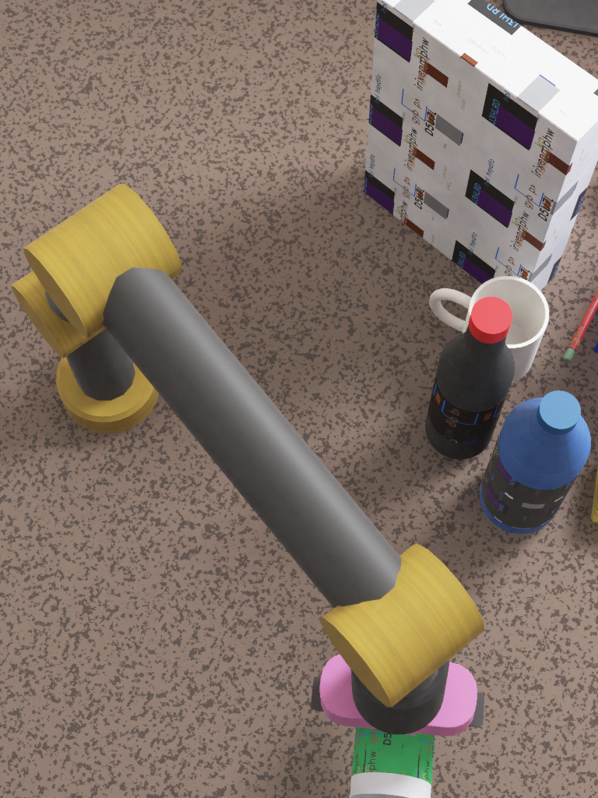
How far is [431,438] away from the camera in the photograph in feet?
3.782

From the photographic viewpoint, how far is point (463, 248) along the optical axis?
3.925ft

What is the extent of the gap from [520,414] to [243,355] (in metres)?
0.297

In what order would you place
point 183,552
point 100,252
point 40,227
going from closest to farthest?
1. point 100,252
2. point 183,552
3. point 40,227

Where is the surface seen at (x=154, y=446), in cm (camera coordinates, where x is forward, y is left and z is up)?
(116.7, 12.8, -4.2)

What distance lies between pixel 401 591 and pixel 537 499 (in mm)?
302

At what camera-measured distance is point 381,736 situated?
956mm

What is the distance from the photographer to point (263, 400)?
0.799 m

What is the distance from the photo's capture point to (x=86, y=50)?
1.325m

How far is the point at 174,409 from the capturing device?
0.807 m

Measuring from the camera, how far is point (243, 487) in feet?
2.606

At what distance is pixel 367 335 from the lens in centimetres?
120.5

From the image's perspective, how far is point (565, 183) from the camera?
1007 mm

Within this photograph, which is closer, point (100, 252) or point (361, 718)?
point (100, 252)

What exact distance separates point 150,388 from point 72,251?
1.206ft

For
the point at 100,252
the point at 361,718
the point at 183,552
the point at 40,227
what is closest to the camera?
the point at 100,252

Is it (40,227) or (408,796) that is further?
(40,227)

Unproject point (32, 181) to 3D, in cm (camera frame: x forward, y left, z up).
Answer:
(126.9, 25.7, 20.9)

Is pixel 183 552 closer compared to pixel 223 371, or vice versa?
pixel 223 371

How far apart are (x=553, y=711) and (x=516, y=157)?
0.447 meters

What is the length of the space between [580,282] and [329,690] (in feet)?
1.625

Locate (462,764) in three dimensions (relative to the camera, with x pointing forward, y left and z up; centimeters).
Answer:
(106.3, -13.2, -29.4)

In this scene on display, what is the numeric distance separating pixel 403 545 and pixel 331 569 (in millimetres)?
361
